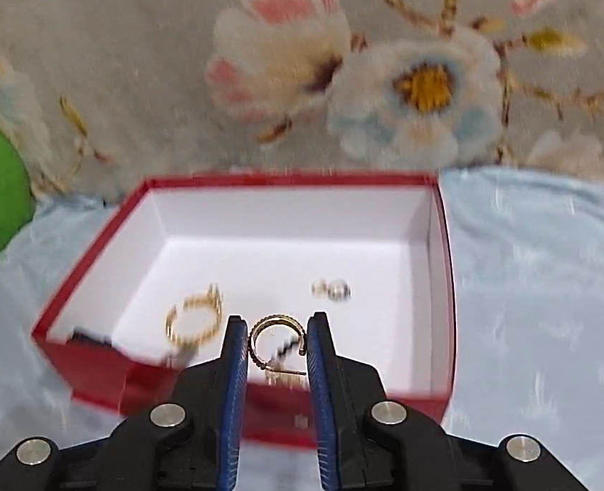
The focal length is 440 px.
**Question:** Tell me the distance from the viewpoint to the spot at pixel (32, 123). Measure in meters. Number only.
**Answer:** 0.566

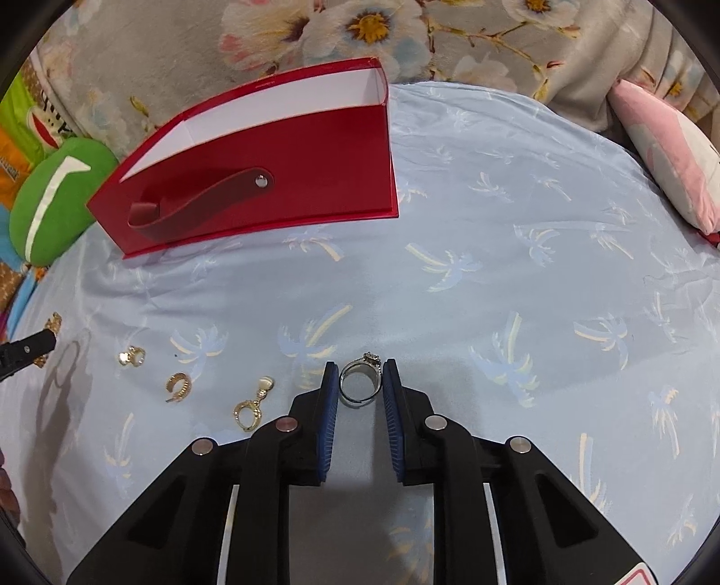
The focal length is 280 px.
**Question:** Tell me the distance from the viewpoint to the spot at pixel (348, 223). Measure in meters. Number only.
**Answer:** 0.214

